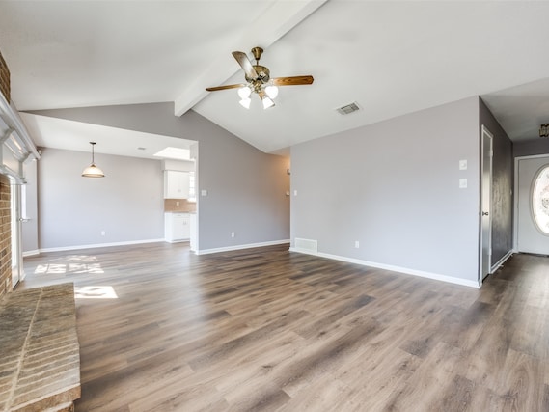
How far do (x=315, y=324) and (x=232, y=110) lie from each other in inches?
162

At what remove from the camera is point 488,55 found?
2.60 meters

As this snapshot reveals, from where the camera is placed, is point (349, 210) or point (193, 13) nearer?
point (193, 13)

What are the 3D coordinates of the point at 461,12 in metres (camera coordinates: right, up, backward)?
(1.66, 1.73, -2.24)

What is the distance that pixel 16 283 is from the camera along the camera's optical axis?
3334 mm

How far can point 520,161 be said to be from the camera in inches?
210

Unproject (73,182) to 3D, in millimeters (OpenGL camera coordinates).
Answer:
(-4774, 551, -5965)

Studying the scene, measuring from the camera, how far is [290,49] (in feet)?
10.0

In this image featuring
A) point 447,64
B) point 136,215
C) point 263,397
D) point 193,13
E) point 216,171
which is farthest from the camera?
point 136,215

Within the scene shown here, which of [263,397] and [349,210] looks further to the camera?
[349,210]

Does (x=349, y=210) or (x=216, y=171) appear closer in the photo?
(x=349, y=210)

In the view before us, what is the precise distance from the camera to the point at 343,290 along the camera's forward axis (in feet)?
10.1

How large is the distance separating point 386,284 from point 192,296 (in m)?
2.47

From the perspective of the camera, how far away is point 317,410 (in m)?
1.30

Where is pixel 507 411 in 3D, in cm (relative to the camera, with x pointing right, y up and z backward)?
(120, -106, -130)

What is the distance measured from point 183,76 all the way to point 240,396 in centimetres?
395

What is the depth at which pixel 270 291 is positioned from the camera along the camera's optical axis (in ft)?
9.98

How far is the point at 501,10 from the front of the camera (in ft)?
7.10

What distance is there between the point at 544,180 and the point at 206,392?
7.02m

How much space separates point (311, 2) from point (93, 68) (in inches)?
96.2

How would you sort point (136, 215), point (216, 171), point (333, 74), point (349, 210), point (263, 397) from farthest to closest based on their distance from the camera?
1. point (136, 215)
2. point (216, 171)
3. point (349, 210)
4. point (333, 74)
5. point (263, 397)

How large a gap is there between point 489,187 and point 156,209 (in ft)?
24.6

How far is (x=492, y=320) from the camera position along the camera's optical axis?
7.54 feet
